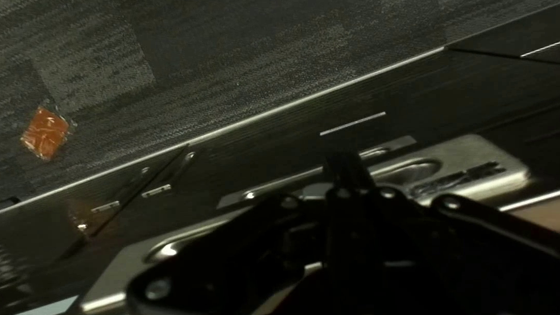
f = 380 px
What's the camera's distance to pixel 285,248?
121 mm
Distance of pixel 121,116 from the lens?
822 mm
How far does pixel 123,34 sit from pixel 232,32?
227 mm
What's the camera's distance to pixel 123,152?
843 mm
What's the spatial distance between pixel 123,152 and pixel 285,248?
804 mm
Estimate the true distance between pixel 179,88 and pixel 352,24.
375 mm
